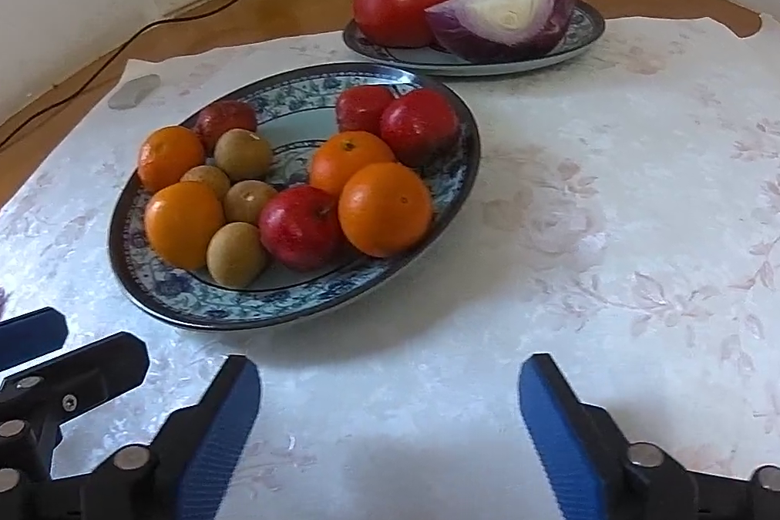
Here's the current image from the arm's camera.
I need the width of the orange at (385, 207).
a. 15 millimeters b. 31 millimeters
b. 31 millimeters
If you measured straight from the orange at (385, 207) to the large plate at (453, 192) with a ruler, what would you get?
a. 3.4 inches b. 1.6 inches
b. 1.6 inches
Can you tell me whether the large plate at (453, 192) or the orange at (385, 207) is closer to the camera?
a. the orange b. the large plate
a. the orange
